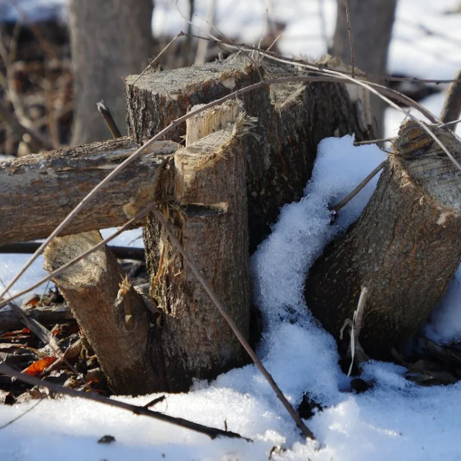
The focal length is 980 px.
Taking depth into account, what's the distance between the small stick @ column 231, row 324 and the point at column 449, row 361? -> ~29.5 cm
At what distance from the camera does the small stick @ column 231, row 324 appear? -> ~94.7 cm
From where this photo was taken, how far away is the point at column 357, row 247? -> ~108.6 cm
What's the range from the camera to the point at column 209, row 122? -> ~101.3 cm
